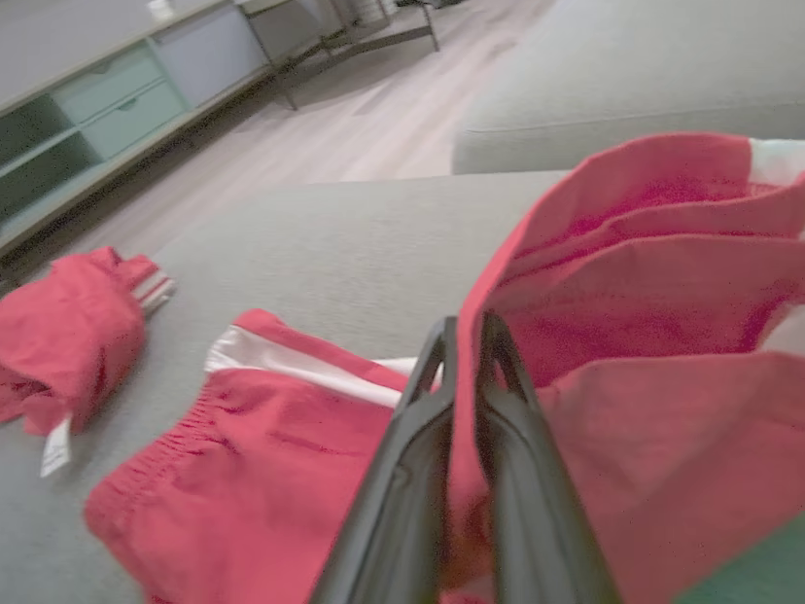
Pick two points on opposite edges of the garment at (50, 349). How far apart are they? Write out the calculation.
Actual span ≈ 15.4 cm
Edge pixels: (1, 423), (116, 252)
Span in pixels = √((116 - 1)² + (423 - 252)²) = 206 px
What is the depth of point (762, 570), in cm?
14.3
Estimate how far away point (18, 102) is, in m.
1.58
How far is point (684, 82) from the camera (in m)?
0.47
